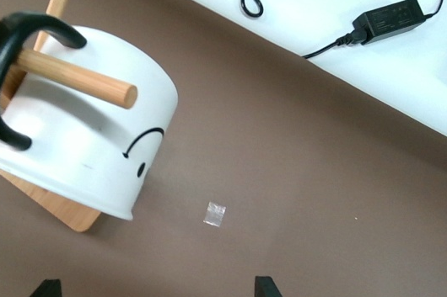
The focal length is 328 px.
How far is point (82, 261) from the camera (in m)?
0.418
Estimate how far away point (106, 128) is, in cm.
16.3
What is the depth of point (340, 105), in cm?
50.8
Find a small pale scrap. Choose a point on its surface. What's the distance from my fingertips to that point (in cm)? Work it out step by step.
Where the fingertips would meet: pixel (160, 284), depth ≈ 16.4 cm
Small pale scrap: pixel (216, 213), depth ≈ 45.4 cm
Ahead = object depth − fingertip depth = 45.4 − 16.4 = 29.0 cm
Right of the fingertips ≈ 6.0 cm
Down from the fingertips ≈ 1.1 cm
Total distance = √(ahead² + right² + down²) = √(29.0² + 6.0² + 1.1²) = 29.6 cm
